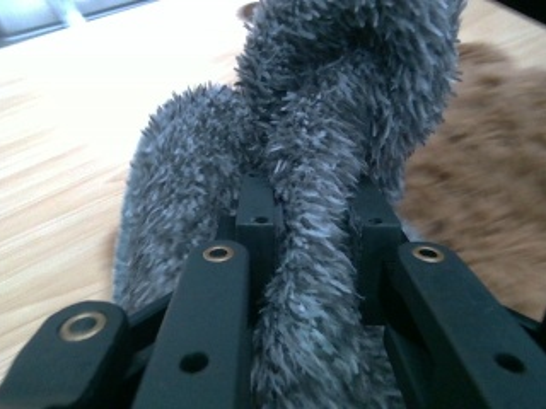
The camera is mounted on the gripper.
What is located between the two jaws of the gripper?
A section of the fluffy material is between the two jaws of the gripper.
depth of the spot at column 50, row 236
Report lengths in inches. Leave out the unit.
9.4
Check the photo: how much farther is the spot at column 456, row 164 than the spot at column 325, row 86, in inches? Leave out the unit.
7.1
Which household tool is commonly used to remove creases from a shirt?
A clothes iron
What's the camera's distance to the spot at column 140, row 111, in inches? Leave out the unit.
12.1
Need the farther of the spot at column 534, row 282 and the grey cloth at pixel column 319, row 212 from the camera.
spot at column 534, row 282
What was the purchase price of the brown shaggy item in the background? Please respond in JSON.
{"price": null, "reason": "The price cannot be determined from the photo."}
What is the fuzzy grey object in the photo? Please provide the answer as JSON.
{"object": "a piece of soft, fluffy material, such as a plush cloth"}
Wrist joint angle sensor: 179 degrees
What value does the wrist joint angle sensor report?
179 degrees
